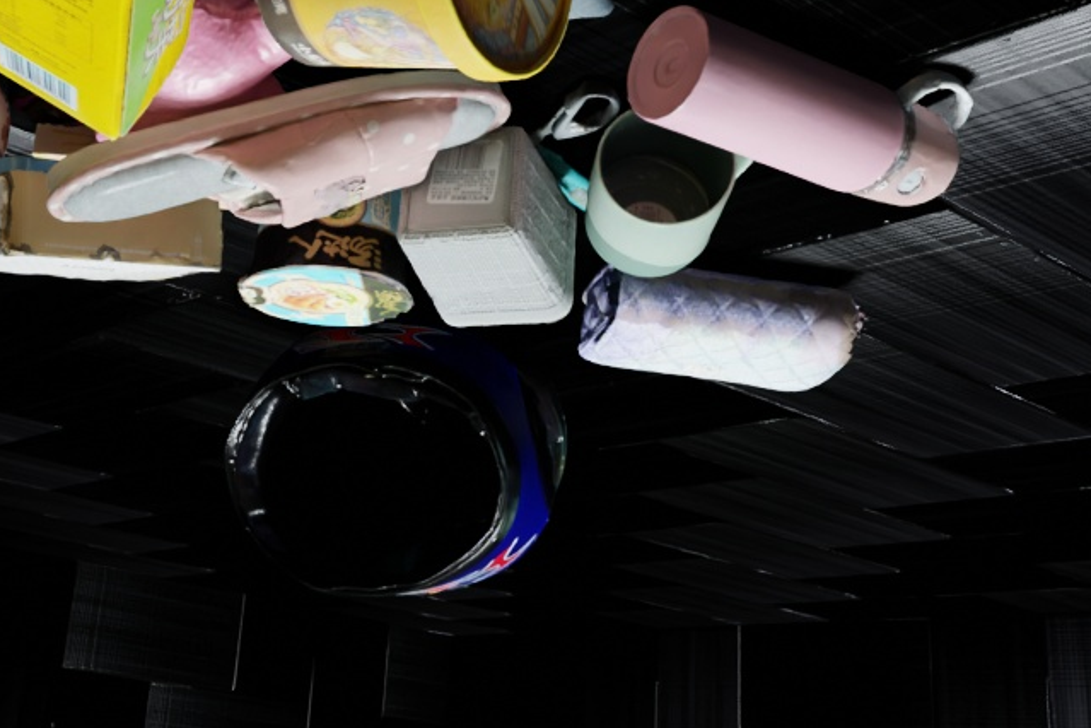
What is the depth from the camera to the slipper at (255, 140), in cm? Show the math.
Opposite edges: (48, 213), (509, 102)
Physical size across the line of sight ≈ 27.0 cm
Size in pixels = √((509 − 48)² + (213 − 102)²) = 474 px
Focal length ≈ 1570 px
Distance from the camera = focal length × physical size / size in pixels = 1570 × 27.0 / 474 = 89.4 cm
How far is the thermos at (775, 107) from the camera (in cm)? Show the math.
Opposite edges: (628, 65), (960, 154)
Physical size across the line of sight ≈ 19.1 cm
Size in pixels = √((960 − 628)² + (154 − 65)²) = 344 px
Distance from the camera = focal length × physical size / size in pixels = 1570 × 19.1 / 344 = 87.2 cm
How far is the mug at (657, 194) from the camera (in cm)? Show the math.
Opposite edges: (681, 135), (624, 273)
Physical size across the line of sight ≈ 9.4 cm
Size in pixels = √((681 − 624)² + (273 − 135)²) = 149 px
Distance from the camera = focal length × physical size / size in pixels = 1570 × 9.4 / 149 = 99.0 cm
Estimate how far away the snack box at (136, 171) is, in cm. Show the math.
Opposite edges: (47, 189), (251, 173)
Physical size across the line of sight ≈ 14.2 cm
Size in pixels = √((251 − 47)² + (189 − 173)²) = 205 px
Distance from the camera = focal length × physical size / size in pixels = 1570 × 14.2 / 205 = 108.8 cm
